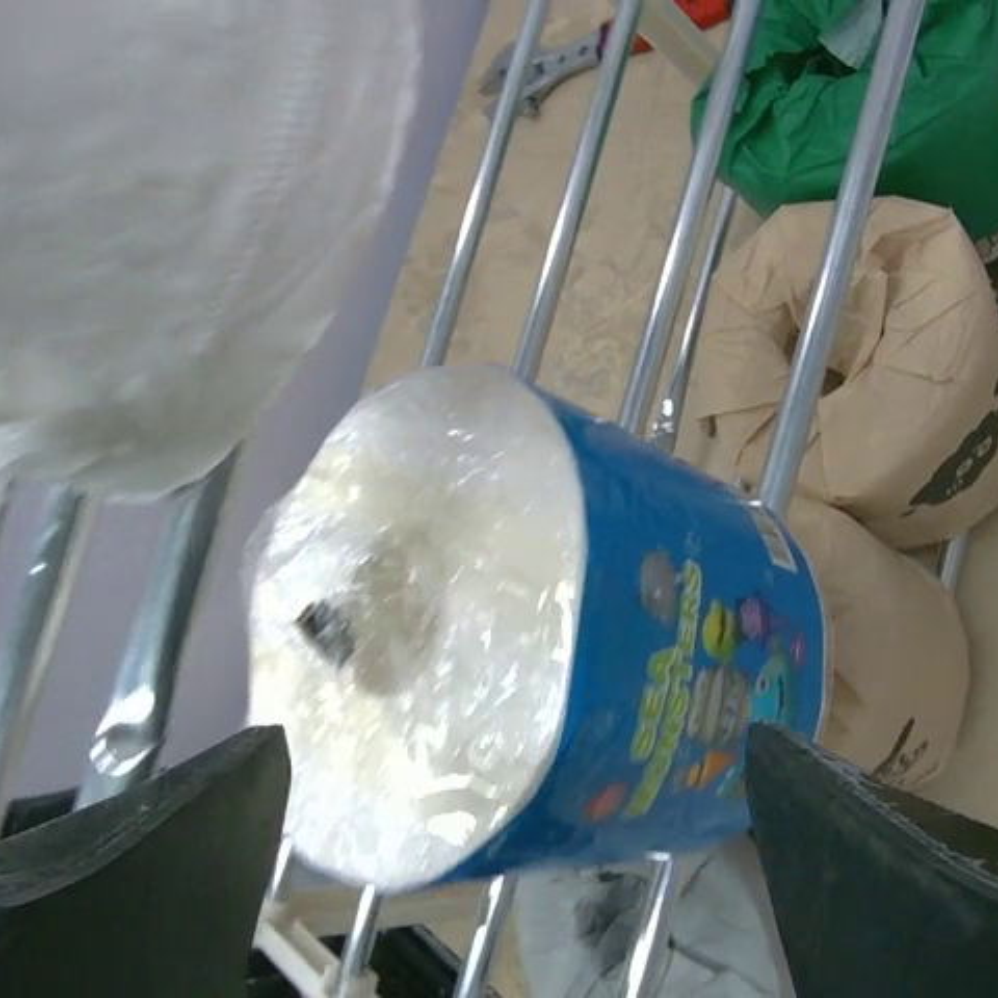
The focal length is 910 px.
Between the green roll at (969, 165) and the blue face-printed roll at (541, 618), which would max() with key set to pixel x return, the green roll at (969, 165) or the blue face-printed roll at (541, 618)?
=> The green roll
If a portrait-mode effect kept the foreground crisp and blurred the background, which of the green roll at (969, 165) or the blue face-printed roll at (541, 618) would end up sharper?
=> The blue face-printed roll
When swapping the green roll at (969, 165) and the blue face-printed roll at (541, 618), which object travels toward the right of the frame: the blue face-printed roll at (541, 618) or the green roll at (969, 165)?
=> The blue face-printed roll
If the robot must leave behind whichever item appears nearer the bottom of the photo, which of the green roll at (969, 165) or the blue face-printed roll at (541, 618) does it take?
=> The green roll
